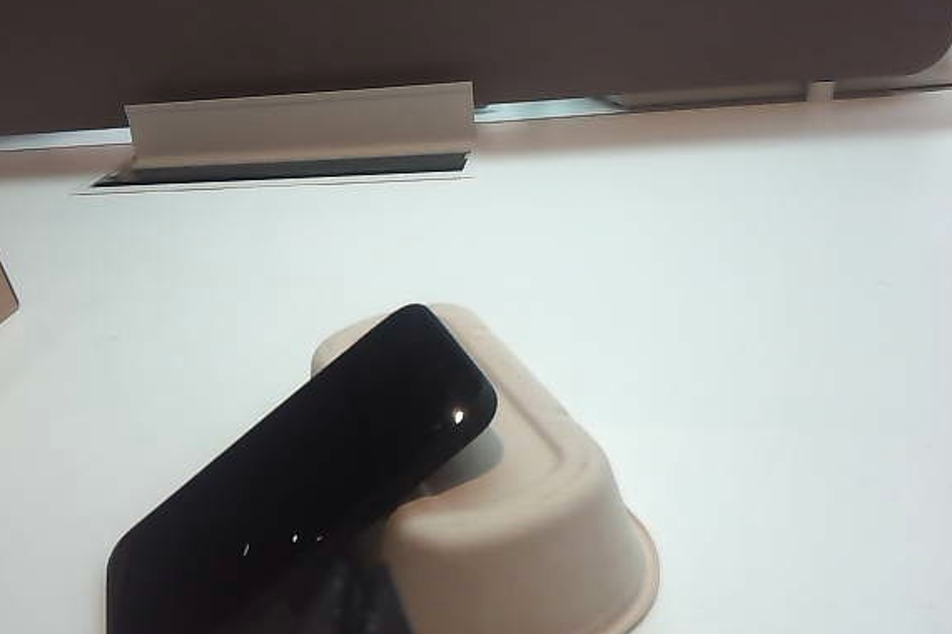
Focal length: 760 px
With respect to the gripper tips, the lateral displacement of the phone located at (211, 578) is 6.9 cm left.
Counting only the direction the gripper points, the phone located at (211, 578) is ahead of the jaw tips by 10.8 cm.
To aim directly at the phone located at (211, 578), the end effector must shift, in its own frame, down.
